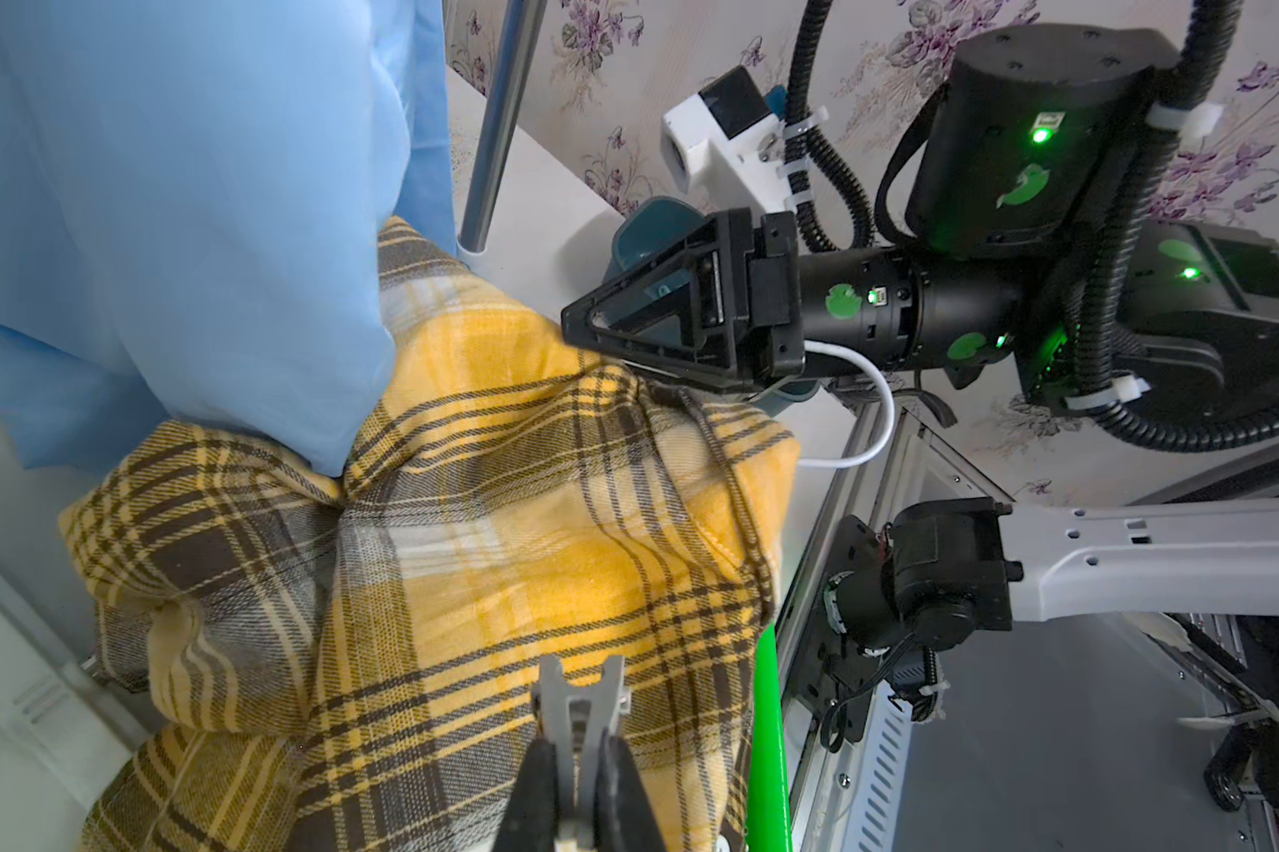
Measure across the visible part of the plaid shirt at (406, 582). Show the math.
Real size ≈ 24.9 cm
Edges: (86, 582), (773, 583)
Size in pixels = √((773 - 86)² + (583 - 582)²) = 687 px
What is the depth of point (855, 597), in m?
0.454
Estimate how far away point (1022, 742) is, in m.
0.497
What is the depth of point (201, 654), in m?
0.179
